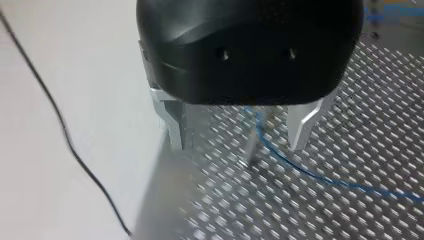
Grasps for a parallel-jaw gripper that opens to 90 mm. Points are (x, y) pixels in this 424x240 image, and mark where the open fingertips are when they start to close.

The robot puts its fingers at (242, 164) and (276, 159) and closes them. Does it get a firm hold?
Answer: No

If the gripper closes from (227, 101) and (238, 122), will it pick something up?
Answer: No

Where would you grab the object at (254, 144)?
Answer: [[239, 141], [267, 136]]

